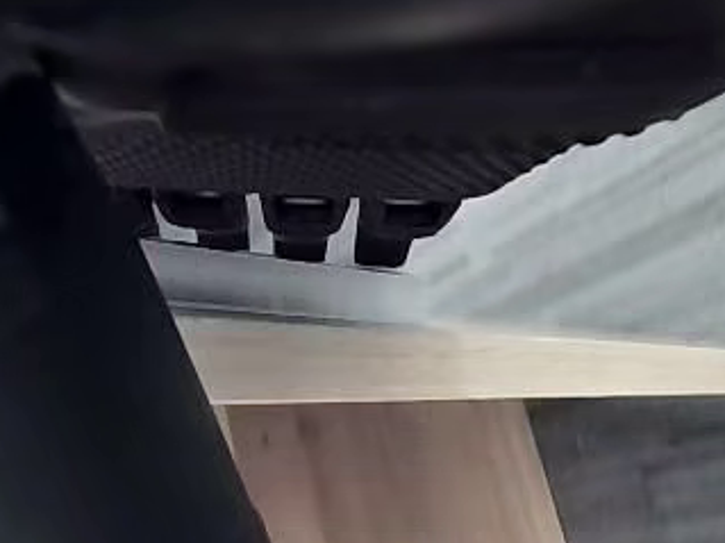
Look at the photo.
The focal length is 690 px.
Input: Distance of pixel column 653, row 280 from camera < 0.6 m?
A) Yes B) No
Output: B
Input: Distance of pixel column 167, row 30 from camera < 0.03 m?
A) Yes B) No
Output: B
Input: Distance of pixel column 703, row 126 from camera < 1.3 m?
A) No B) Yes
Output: B
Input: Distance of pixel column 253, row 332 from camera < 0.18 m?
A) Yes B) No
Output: A
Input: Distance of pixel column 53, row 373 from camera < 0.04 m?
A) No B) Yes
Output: A
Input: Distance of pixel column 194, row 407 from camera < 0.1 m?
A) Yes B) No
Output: A
